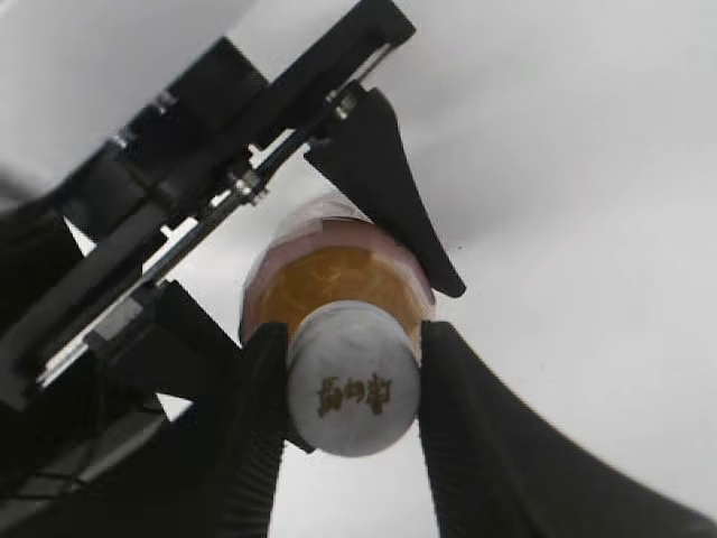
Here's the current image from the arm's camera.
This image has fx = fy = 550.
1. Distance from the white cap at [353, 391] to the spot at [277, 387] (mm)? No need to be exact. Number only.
19
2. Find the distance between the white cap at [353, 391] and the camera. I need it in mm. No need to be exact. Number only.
114
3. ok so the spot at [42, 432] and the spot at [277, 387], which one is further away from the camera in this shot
spot at [42, 432]
